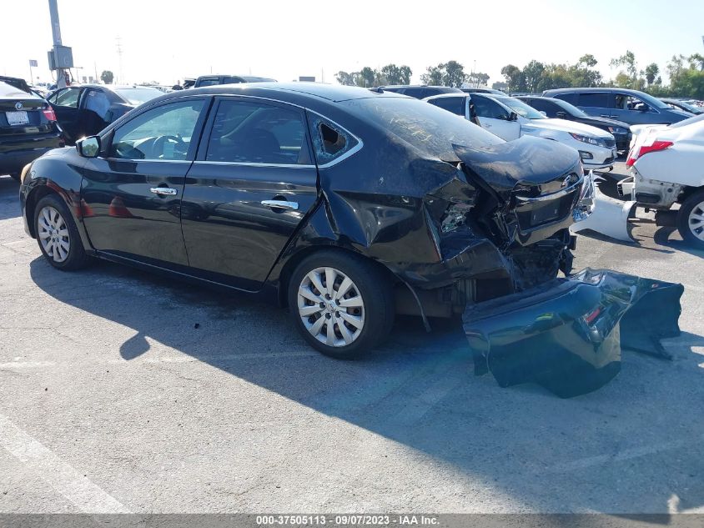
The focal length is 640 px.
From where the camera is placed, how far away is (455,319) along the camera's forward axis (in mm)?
4793

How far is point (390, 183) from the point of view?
3885 millimetres

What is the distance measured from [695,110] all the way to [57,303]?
63.5 ft

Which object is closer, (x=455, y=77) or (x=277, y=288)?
(x=277, y=288)

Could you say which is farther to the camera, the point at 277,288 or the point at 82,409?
the point at 277,288

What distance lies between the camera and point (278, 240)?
14.1 ft

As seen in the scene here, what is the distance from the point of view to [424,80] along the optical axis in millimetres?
75193

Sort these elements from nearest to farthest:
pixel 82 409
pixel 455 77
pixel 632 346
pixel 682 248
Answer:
pixel 82 409 → pixel 632 346 → pixel 682 248 → pixel 455 77

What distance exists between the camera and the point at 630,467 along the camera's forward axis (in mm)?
3054

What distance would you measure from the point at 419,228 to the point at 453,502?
160cm

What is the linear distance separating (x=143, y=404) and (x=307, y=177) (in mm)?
1724

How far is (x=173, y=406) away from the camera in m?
3.67

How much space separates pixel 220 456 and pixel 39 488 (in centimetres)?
83

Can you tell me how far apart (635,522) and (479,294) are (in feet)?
5.65

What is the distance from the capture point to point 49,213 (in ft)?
19.2

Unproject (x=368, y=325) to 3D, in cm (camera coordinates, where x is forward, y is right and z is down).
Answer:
(402, 10, 39)

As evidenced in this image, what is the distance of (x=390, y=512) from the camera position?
109 inches

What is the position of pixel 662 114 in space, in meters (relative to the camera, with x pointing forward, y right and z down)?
(16.77, 8.17, -3.93)

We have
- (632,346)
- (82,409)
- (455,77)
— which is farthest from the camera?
(455,77)

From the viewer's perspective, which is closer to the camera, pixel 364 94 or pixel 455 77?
pixel 364 94

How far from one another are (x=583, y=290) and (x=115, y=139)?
12.8ft

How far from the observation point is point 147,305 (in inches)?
205

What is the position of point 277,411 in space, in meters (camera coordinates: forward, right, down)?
(3.62, -0.42, 0.84)
